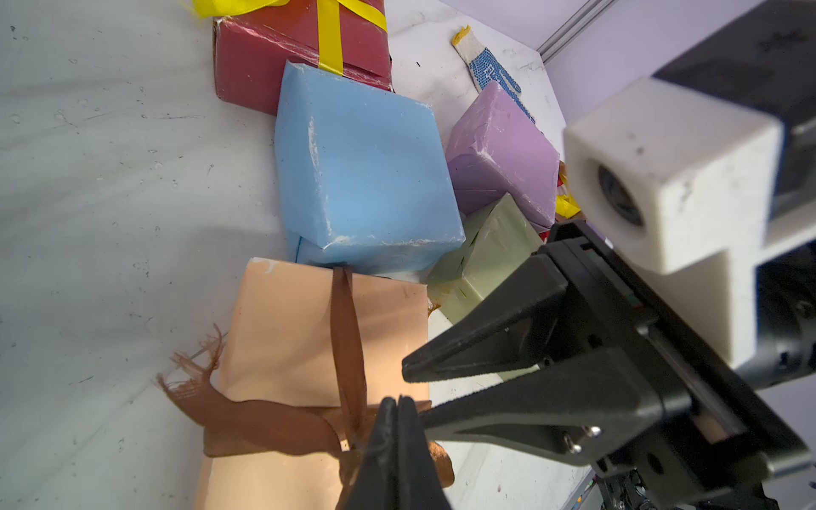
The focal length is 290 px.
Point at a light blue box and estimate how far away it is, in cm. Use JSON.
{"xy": [369, 211], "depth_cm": 20.1}
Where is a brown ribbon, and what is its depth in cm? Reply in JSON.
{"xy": [242, 434], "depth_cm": 13.9}
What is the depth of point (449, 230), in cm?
23.9
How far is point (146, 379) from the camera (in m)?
0.174
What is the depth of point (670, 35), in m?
0.557
